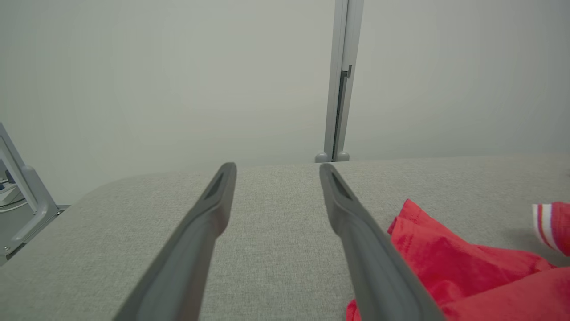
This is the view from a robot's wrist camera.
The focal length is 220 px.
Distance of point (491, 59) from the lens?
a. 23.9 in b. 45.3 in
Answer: a. 23.9 in
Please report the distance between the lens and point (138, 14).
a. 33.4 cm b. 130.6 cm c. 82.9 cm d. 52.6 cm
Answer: d. 52.6 cm
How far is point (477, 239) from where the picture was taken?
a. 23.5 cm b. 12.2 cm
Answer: a. 23.5 cm
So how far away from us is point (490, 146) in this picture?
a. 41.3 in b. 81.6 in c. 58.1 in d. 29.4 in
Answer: d. 29.4 in
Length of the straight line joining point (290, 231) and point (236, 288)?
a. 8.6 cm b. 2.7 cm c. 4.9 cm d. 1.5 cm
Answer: a. 8.6 cm
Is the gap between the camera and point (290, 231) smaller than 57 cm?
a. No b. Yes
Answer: b. Yes
